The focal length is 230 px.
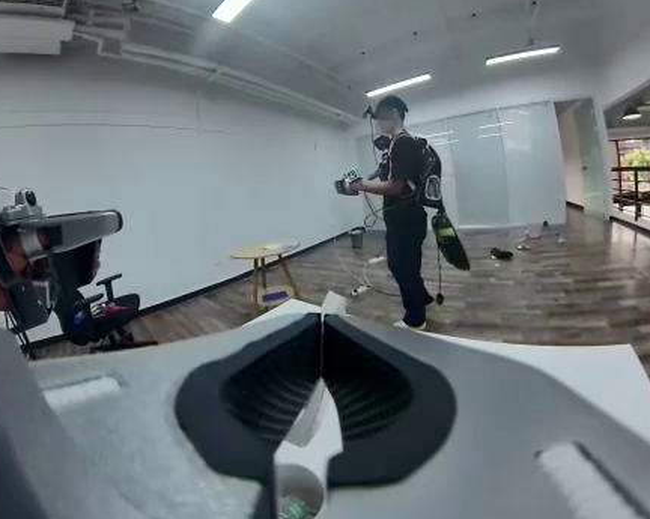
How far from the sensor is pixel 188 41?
1.607m

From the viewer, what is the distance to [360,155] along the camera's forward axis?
15.489 feet

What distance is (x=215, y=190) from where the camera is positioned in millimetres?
2548

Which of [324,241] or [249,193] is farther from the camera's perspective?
[324,241]

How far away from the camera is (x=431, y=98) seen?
3472 millimetres

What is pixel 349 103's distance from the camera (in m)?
4.221

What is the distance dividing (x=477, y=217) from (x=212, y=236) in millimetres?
4376

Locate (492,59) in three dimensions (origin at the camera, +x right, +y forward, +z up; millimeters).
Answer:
(2393, 1970, 2619)

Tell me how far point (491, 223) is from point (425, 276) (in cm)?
240.5

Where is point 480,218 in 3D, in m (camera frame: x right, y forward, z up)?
(2.887, 3.736, 0.644)

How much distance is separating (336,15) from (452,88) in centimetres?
257.1

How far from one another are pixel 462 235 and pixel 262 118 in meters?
3.812

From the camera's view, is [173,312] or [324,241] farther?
[324,241]

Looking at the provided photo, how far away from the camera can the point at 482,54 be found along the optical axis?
102.20 inches

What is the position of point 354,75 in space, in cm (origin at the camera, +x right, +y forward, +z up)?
(58.4, 344.8, 344.4)

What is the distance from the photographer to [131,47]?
3.478 ft

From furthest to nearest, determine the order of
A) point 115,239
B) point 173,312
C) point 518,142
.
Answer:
point 518,142 > point 173,312 > point 115,239

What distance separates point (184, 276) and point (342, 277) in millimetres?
1836

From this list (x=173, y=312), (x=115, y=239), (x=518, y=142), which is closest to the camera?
(x=115, y=239)

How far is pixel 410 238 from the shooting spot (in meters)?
1.341

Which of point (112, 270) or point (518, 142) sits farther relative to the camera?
point (518, 142)

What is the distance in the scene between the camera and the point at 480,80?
2835 mm

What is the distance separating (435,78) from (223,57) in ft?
12.479
